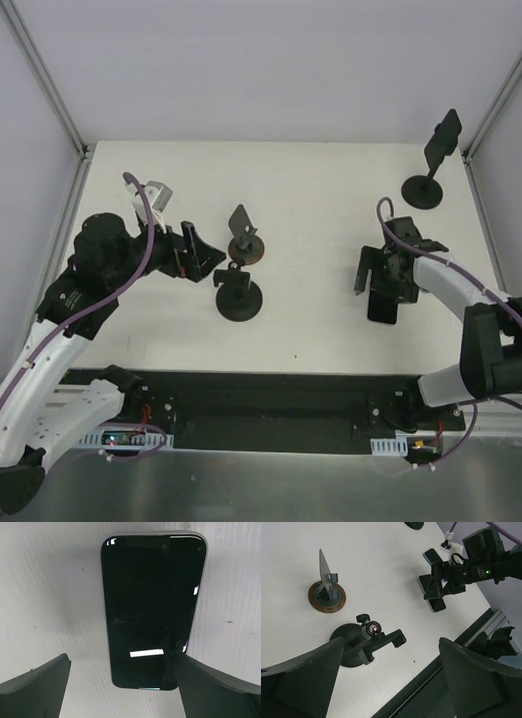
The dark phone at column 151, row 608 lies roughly 1.8 in from the fingertips.
